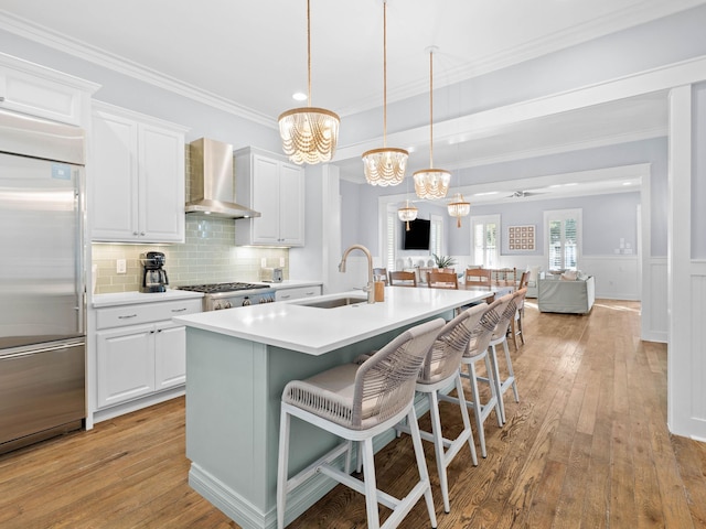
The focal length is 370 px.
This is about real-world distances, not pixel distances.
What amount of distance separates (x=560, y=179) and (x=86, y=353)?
6.49 m

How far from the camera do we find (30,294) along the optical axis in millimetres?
2369

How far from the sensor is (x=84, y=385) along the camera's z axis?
263 centimetres

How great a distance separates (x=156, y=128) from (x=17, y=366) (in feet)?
6.94

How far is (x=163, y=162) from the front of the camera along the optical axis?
11.0 feet

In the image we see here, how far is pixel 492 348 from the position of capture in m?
2.70

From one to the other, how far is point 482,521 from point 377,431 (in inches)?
31.0

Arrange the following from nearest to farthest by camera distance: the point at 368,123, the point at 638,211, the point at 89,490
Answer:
the point at 89,490, the point at 368,123, the point at 638,211

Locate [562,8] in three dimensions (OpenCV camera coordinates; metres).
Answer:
(1.51, -1.85, 2.67)

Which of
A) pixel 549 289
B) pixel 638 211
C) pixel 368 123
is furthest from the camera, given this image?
pixel 638 211

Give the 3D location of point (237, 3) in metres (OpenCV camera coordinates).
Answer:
(-0.81, -1.84, 2.61)

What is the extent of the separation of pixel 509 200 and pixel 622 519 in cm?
1015

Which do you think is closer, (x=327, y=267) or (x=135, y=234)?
(x=135, y=234)

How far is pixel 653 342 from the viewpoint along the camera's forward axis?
5.04 metres

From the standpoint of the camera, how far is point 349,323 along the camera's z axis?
1.80m

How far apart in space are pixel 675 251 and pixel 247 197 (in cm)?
381

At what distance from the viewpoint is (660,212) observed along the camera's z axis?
16.4 feet

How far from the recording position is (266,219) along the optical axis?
4.29m

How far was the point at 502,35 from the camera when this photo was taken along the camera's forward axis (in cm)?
299

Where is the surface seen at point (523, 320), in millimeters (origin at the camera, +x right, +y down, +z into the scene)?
(3153, 1031, 6844)

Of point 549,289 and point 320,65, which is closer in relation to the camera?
point 320,65

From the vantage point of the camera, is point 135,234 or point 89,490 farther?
point 135,234

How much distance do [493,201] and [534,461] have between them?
9863 millimetres
